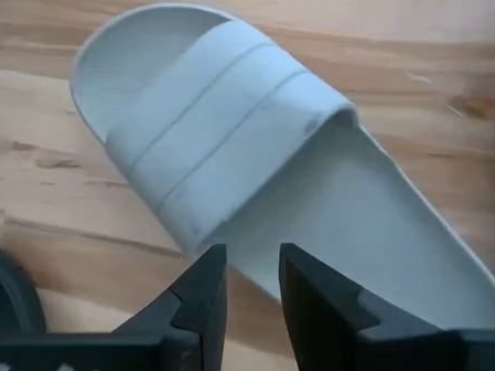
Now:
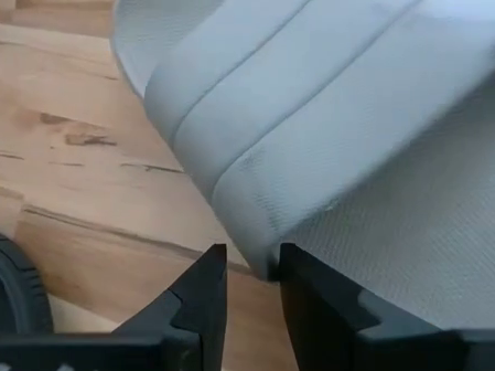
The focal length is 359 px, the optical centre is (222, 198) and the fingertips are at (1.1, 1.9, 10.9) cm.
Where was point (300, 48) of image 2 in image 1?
[205, 118]
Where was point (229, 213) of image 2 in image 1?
[170, 225]
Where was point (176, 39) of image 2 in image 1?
[121, 98]
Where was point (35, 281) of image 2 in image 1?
[25, 278]
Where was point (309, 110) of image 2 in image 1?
[213, 159]
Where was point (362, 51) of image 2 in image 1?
[242, 121]
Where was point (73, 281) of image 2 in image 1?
[53, 274]
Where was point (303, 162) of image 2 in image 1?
[211, 191]
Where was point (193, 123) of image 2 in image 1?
[141, 166]
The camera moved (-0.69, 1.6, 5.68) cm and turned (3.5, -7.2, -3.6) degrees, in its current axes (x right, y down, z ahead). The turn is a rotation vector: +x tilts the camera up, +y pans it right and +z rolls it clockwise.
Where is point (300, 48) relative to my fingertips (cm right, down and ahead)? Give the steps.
In image 1: (205, 118)
Lens distortion: small
With the camera's turn undone = (205, 118) rotated by (-3.5, 7.2, 3.6) degrees = (254, 141)
Parallax in y = 141 - 48 = 93 px
Pixels from centre = 141 - 198 = -57 px
Depth = (focal length * move down - pixels from centre * move ahead) / parallax = (359 * 1.6 - (-57) * 5.68) / 93 = (574.4 - (-323.76)) / 93 = 898.16 / 93 = 9.7 cm
Right of the camera = (x - centre x) * depth / focal length = (300 - 222) * 9.7 / 359 = 2.1 cm
Down from the camera = (y - centre y) * depth / focal length = (48 - 198) * 9.7 / 359 = -4.1 cm
Offset = (right, down, depth) - fingertips = (2.1, -4.1, 9.7) - (1.1, 1.9, 10.9) = (1.0, -6.0, -1.2) cm
Between the fingers? no
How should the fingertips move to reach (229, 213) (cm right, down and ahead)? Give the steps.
In image 1: (170, 225)
Lens distortion: small
With the camera's turn undone = (170, 225) rotated by (-3.5, 7.2, 3.6) degrees = (213, 245)
Parallax in y = 245 - 213 = 32 px
Pixels from centre = 245 - 198 = 47 px
Depth = (focal length * move down - pixels from centre * move ahead) / parallax = (359 * 1.6 - 47 * 5.68) / 32 = (574.4 - 266.96) / 32 = 307.44 / 32 = 9.6 cm
Right of the camera = (x - centre x) * depth / focal length = (229 - 222) * 9.6 / 359 = 0.2 cm
Down from the camera = (y - centre y) * depth / focal length = (213 - 198) * 9.6 / 359 = 0.4 cm
Offset = (right, down, depth) - fingertips = (0.2, 0.4, 9.6) - (1.1, 1.9, 10.9) = (-0.9, -1.5, -1.3) cm
Between the fingers? no
